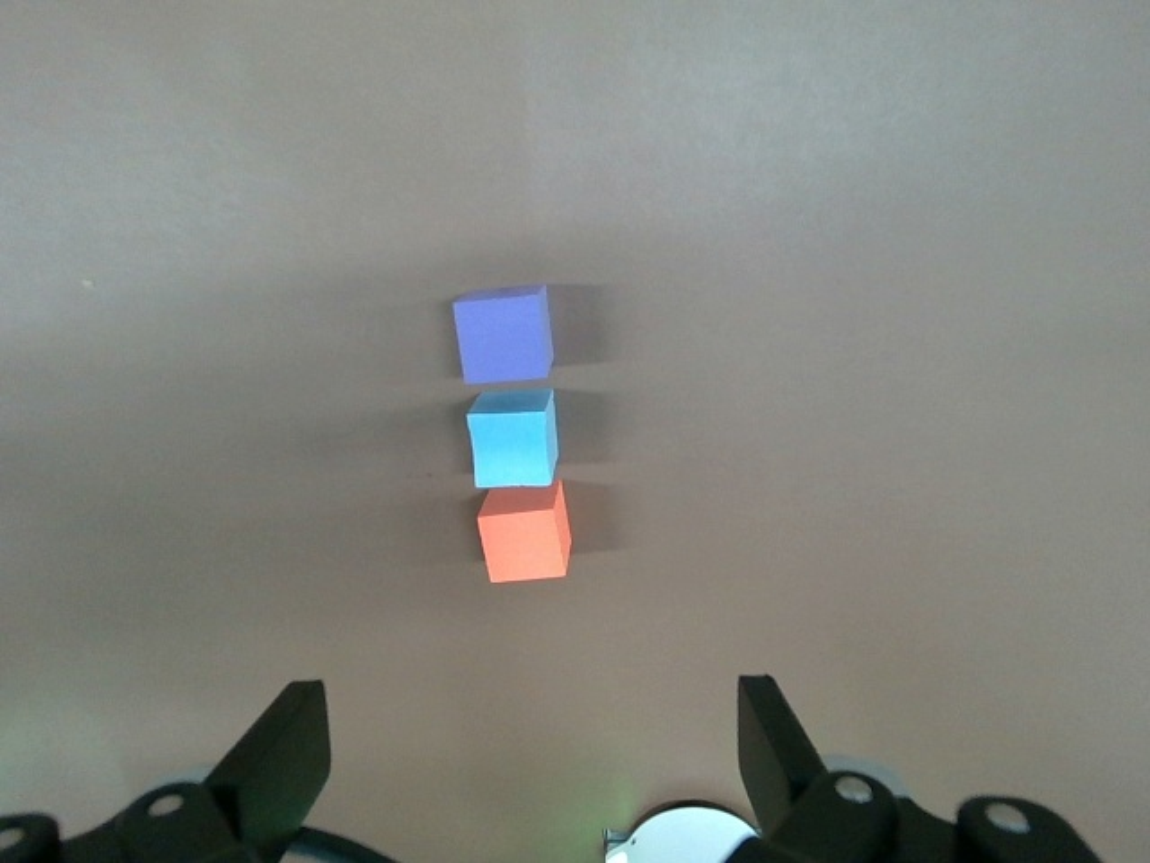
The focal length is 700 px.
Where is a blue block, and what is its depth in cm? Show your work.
Position in the image: (505, 322)
Opposite edges: (499, 290), (509, 381)
Size in pixels = √((509 − 499)² + (381 − 290)²) = 92 px
Real size ≈ 6.4 cm
Depth = focal length × real size ÷ size in pixels = 700 × 6.4 ÷ 92 = 48.7 cm
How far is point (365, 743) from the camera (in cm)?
70.8
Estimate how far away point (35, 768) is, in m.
0.749
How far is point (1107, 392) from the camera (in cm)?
53.3
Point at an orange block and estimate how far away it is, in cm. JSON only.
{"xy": [525, 531], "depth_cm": 54.5}
